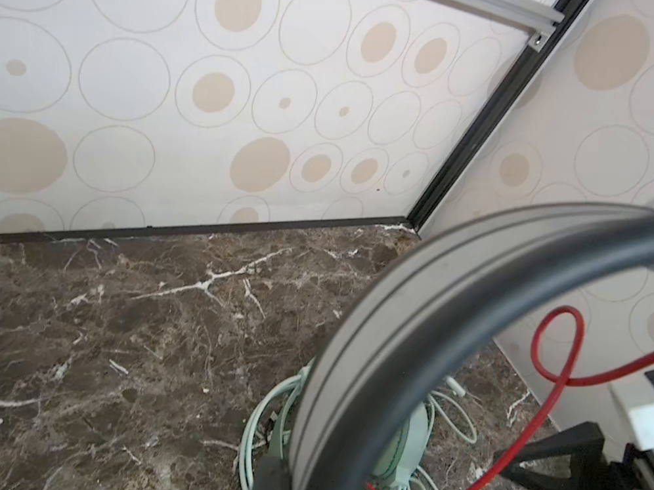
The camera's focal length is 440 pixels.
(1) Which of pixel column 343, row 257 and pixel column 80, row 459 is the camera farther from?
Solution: pixel column 343, row 257
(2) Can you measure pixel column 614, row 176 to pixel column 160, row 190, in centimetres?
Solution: 70.4
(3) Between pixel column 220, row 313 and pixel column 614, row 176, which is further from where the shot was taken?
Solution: pixel column 614, row 176
